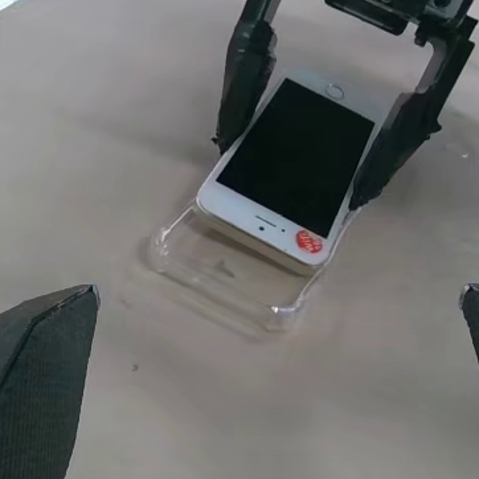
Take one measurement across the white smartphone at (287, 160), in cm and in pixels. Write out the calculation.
Actual span ≈ 5.2 cm
Edges: (242, 135), (349, 195)
Span in the image = sqrt((349 - 242)^2 + (195 - 135)^2) = 123 px
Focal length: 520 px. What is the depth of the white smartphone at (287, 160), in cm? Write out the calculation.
Depth = focal length * actual span / span in the image = 520 * 5.2 / 123 = 22.0 cm
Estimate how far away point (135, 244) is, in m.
0.192
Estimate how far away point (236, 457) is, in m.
0.145
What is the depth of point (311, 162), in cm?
22.2
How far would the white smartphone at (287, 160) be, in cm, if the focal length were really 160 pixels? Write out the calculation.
Depth = focal length * actual span / span in the image = 160 * 5.2 / 123 = 6.8 cm
